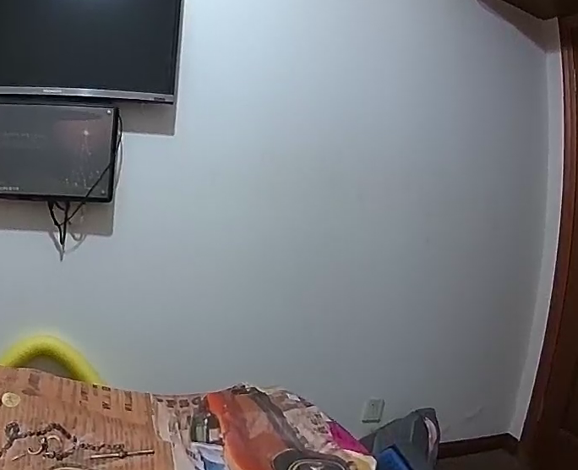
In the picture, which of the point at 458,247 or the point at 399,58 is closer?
the point at 399,58

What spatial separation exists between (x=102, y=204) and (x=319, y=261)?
2.479ft

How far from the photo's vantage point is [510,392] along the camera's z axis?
7.425ft

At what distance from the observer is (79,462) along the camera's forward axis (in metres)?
0.704

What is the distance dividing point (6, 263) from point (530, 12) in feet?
8.076

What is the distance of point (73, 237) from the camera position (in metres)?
1.493

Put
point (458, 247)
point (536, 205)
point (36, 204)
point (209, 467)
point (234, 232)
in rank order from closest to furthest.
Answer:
point (209, 467)
point (36, 204)
point (234, 232)
point (458, 247)
point (536, 205)

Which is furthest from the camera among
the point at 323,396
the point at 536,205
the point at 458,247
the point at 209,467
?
the point at 536,205

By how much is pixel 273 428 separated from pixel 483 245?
1.461 m

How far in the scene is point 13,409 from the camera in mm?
713

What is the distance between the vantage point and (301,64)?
1743mm

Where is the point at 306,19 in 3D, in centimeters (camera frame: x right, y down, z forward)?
(9.2, -76.4, 174.2)

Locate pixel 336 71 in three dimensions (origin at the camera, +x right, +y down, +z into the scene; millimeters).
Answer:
(188, -580, 1793)

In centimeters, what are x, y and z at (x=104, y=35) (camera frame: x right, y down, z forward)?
(-52.5, -62.3, 142.8)

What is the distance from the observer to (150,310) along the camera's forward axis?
62.92 inches

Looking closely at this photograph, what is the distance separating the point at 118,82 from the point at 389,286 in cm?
118.4

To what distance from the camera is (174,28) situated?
4.955 feet

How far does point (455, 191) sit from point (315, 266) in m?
0.681

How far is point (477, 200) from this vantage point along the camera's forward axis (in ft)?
6.770

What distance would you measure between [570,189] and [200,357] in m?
1.752

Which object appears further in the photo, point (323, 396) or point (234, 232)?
point (323, 396)

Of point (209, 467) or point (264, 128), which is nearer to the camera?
point (209, 467)

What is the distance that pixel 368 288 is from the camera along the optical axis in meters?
1.893
